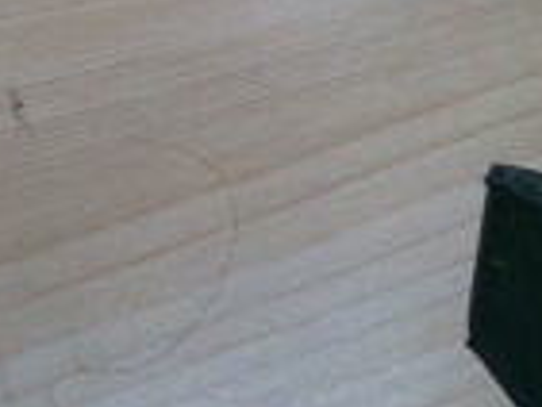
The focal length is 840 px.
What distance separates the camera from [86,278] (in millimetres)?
180

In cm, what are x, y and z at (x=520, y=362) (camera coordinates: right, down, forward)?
(2.7, 1.8, 10.0)

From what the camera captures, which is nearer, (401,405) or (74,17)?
(401,405)

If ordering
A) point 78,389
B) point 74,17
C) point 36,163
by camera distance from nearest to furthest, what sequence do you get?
point 78,389 → point 36,163 → point 74,17

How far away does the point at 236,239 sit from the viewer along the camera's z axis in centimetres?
19.1

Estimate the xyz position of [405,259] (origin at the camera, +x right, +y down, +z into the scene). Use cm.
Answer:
(2.8, 1.2, 19.3)

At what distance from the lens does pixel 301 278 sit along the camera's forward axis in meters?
0.187

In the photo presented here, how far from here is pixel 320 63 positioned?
0.221 metres

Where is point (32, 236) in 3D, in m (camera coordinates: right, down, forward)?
(-0.054, 0.008, 0.184)

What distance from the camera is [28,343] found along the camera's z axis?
17.0 cm

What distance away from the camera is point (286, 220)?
195mm

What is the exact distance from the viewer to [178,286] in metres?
0.182

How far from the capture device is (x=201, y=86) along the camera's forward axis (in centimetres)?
21.3

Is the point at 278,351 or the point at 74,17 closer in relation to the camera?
the point at 278,351

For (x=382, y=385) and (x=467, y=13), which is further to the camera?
(x=467, y=13)

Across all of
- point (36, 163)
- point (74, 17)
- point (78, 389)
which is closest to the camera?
point (78, 389)

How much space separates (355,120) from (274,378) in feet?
0.230

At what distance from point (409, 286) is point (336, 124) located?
1.76 inches

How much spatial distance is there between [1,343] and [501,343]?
0.106m

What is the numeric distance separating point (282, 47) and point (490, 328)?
13.1 centimetres

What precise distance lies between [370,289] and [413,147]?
41mm

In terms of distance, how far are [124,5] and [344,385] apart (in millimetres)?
117

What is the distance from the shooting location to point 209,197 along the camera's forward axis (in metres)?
0.195
